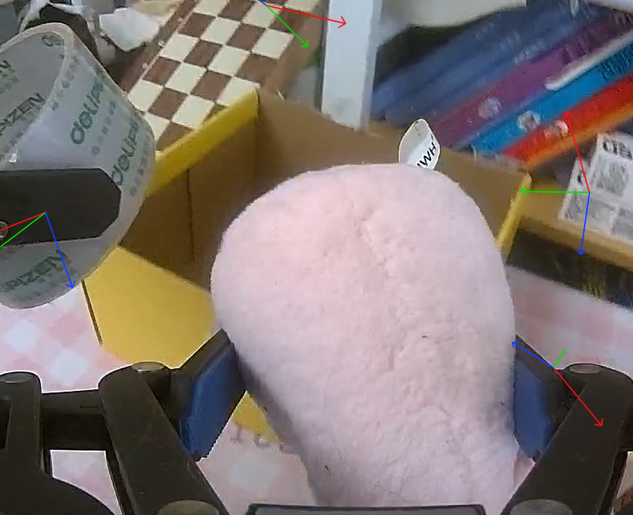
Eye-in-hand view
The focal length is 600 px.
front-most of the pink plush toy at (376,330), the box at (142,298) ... the pink plush toy
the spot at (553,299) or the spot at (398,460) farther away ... the spot at (553,299)
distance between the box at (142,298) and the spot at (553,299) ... 0.336 meters
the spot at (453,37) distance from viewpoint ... 0.524 meters
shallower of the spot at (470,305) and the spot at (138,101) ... the spot at (470,305)
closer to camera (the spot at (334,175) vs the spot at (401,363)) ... the spot at (401,363)
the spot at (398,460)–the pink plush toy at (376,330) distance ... 0.024 meters
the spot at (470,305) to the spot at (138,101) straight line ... 0.488 meters
